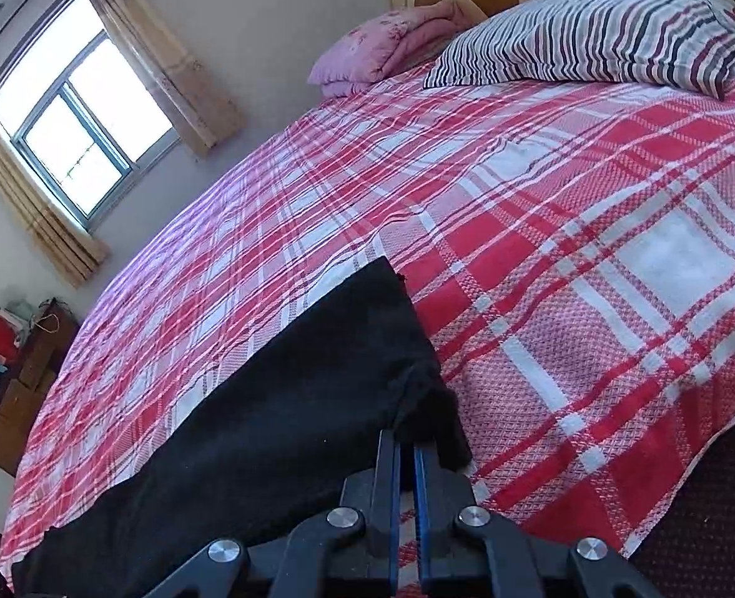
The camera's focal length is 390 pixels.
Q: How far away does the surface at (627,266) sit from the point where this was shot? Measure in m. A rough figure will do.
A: around 0.13 metres
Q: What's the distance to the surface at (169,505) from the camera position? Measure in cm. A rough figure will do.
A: around 21 centimetres
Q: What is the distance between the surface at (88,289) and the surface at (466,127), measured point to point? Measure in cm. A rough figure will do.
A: around 288 centimetres
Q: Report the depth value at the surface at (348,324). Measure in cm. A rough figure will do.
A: around 18 centimetres
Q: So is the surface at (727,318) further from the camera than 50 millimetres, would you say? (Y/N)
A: Y
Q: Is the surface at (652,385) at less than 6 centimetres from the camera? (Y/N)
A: N
